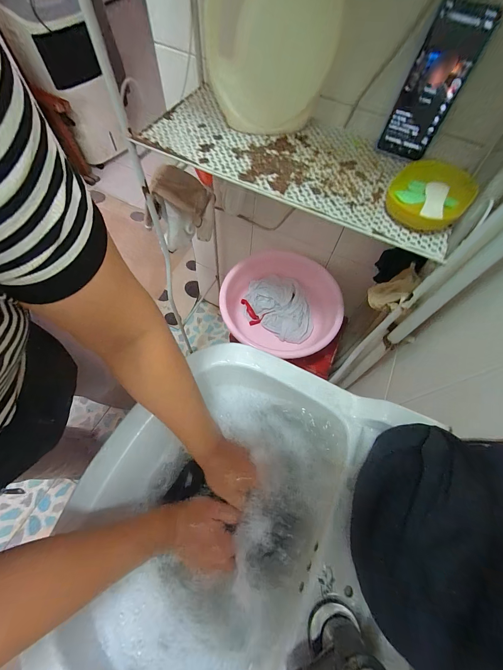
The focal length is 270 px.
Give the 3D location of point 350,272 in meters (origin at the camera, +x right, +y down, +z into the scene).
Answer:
(0.310, -0.196, 0.842)

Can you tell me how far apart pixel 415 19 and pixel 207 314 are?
1.192 meters

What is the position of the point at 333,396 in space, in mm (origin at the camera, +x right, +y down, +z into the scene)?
(122, 91, 401)

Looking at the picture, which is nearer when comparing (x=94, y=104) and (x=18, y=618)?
(x=18, y=618)

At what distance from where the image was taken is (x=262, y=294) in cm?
89.2

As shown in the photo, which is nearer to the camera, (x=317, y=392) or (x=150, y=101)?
(x=317, y=392)

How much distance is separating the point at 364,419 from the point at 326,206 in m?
0.325

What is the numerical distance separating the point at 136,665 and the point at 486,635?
342mm

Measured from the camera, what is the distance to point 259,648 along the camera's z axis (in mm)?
296

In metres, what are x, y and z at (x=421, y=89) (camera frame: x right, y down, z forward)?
(0.290, -0.419, 0.459)

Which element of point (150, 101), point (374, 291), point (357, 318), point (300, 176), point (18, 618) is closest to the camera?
point (18, 618)

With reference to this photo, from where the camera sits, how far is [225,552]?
0.340 meters

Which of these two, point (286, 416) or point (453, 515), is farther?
point (286, 416)

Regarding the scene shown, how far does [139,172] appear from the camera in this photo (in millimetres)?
531

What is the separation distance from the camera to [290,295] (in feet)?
2.935

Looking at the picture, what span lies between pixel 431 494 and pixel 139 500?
35.4 cm

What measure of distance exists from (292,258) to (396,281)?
40.4 cm

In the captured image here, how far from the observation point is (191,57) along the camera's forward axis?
2.102 ft

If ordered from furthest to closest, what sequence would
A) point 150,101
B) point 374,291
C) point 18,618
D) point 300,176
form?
1. point 150,101
2. point 374,291
3. point 300,176
4. point 18,618

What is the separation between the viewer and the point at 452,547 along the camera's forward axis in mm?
228

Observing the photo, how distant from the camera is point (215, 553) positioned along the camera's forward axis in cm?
33.8

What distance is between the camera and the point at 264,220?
30.82 inches

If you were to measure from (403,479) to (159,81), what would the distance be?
0.994m
